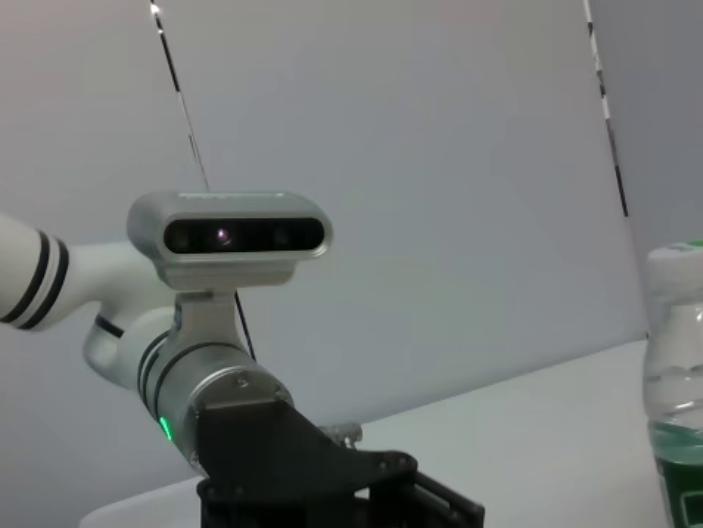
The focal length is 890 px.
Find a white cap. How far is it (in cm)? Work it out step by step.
Pixel: (688, 266)
Edges: (681, 242), (688, 289)
Span in pixels = √((688 - 681)² + (289 - 242)²) = 48 px
True span ≈ 2.3 cm
Distance from the camera = focal length · true span / span in pixels = 890 · 2.3 / 48 = 42.6 cm
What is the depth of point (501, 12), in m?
0.85
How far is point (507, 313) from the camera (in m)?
0.91
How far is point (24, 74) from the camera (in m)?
0.78
